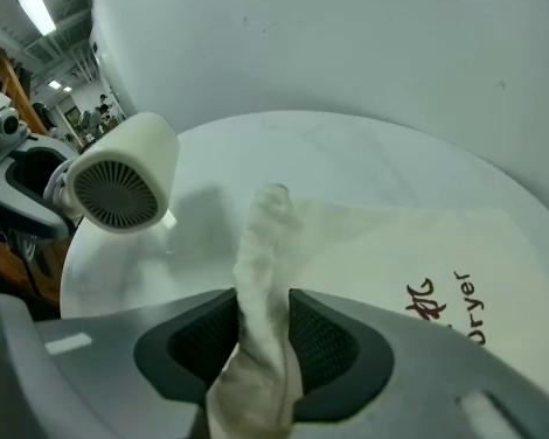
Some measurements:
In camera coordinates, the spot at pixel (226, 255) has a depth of 6.3 inches.
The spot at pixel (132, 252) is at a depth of 7.0 inches.
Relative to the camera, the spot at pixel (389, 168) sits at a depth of 7.6 inches.
